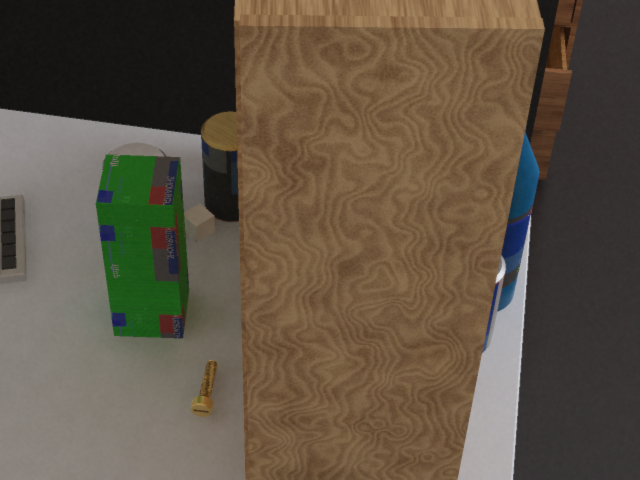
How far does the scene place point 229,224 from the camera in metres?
1.502

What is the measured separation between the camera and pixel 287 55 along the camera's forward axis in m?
0.803

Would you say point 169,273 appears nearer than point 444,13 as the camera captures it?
No

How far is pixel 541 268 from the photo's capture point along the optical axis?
2528mm

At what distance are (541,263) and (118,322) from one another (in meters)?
1.347

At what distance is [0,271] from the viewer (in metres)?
1.422

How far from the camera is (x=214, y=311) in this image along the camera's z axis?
1409 mm

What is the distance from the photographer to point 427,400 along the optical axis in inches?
42.14

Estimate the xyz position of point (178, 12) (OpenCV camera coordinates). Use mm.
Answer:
(-204, -327, 1827)

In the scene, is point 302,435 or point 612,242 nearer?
point 302,435

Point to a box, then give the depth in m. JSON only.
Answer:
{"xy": [144, 245], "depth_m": 1.275}

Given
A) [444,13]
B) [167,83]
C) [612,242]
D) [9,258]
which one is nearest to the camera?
[444,13]

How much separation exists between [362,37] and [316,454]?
0.459m

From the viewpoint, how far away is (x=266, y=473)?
114.5 centimetres

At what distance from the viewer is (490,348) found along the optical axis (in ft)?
4.540

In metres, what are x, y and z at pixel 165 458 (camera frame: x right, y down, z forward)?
(-0.155, 0.219, 1.274)

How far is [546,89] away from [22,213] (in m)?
1.290

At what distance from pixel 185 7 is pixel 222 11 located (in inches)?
2.13
